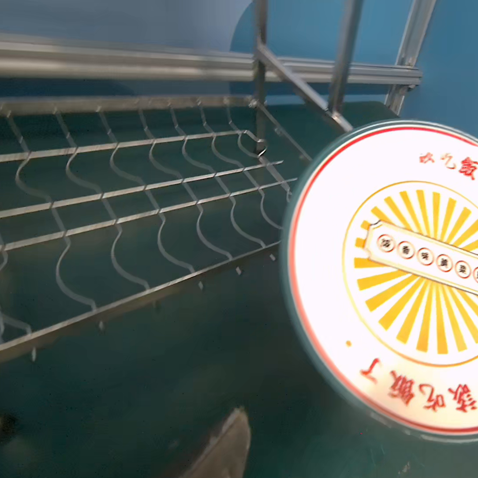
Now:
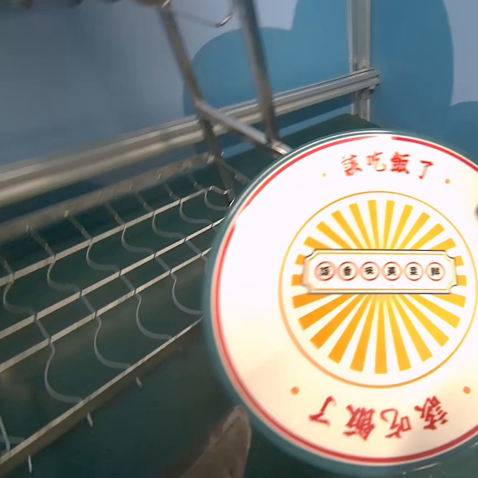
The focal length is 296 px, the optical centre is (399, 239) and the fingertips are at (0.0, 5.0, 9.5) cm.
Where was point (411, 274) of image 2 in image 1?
[460, 271]
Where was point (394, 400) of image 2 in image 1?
[431, 378]
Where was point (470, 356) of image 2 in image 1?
out of view
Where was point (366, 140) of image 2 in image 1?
[444, 136]
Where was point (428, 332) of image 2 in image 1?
[467, 327]
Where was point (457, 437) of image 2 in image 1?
out of view
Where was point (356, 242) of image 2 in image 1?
[417, 226]
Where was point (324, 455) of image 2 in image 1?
[372, 407]
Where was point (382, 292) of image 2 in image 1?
[433, 279]
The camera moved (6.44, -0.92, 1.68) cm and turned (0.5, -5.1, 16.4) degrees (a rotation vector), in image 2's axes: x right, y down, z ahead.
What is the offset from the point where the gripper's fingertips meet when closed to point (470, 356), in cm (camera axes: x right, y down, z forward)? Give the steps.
Match in image 1: out of view, so can't triangulate
Depth by eye ≈ 16.2 cm
Right of the camera ≈ 3.9 cm
Down from the camera ≈ 6.0 cm
From the fingertips = (right, down, depth) - fingertips = (3.9, 6.0, 16.2) - (0.0, 5.0, 9.5) = (3.9, 1.0, 6.7) cm
Between the fingers? no
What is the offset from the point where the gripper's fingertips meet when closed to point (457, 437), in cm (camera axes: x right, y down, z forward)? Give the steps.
Match in image 1: out of view, so can't triangulate
Depth by eye ≈ 13.7 cm
Right of the camera ≈ 2.7 cm
Down from the camera ≈ 8.5 cm
From the fingertips = (right, down, depth) - fingertips = (2.7, 8.5, 13.7) - (0.0, 5.0, 9.5) = (2.7, 3.5, 4.2) cm
Between the fingers? no
